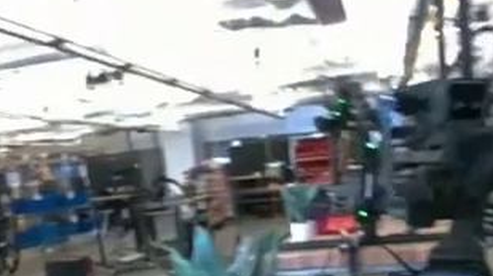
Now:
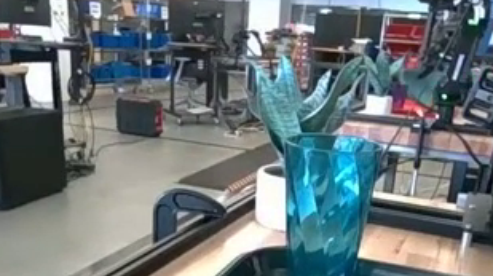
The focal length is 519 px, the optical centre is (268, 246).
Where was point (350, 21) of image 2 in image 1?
[260, 149]
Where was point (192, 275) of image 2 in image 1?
out of view
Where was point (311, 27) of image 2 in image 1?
[226, 159]
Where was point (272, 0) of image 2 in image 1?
[184, 142]
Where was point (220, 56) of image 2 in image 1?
[144, 202]
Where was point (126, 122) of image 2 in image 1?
out of view
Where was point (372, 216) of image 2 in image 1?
out of view
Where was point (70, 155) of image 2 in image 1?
out of view
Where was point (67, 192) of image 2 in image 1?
out of view
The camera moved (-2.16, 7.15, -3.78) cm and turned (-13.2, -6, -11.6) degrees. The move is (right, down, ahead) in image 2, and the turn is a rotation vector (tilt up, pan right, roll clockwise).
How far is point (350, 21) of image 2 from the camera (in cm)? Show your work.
Same point in image 1: (260, 149)
Lens distortion: small
Without the rotation = (260, 149) rotated by (13.2, 6, 11.6) degrees = (350, 23)
Shift in y = 23 - 21 = 2 px, too small to triangulate
Depth by eye ~ 482.9 cm
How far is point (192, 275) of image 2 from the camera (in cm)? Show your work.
Same point in image 1: out of view, so can't triangulate
Depth by eye ~ 56.8 cm
